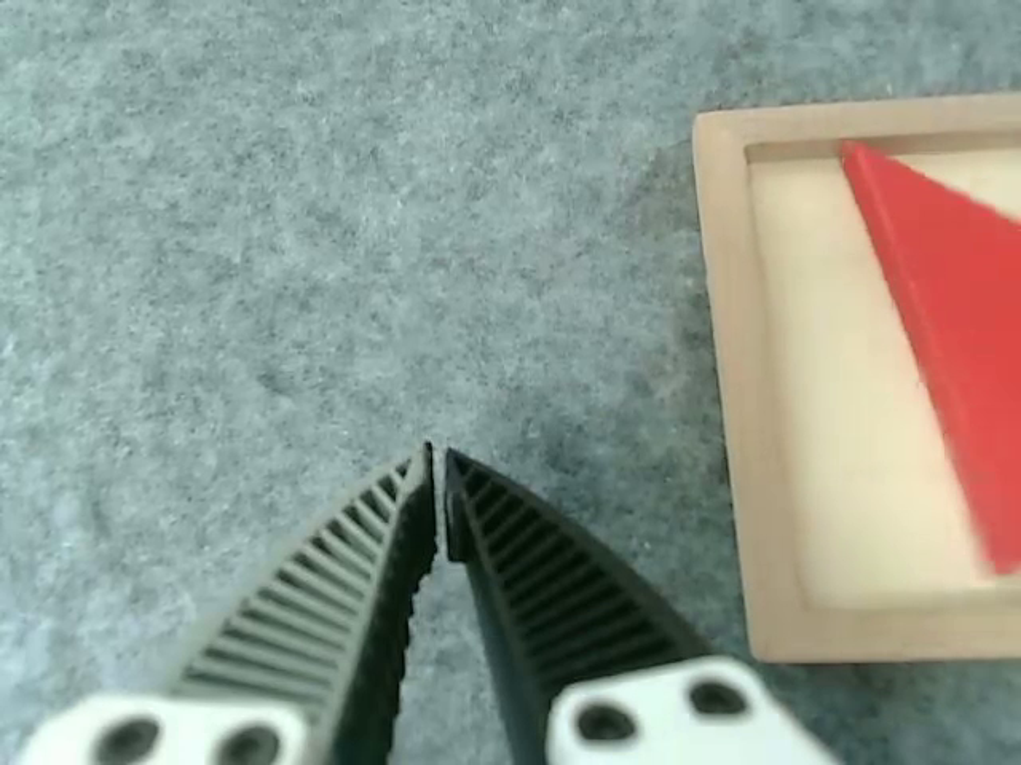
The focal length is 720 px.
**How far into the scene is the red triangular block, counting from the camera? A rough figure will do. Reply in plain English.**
It's about 0.15 metres away.

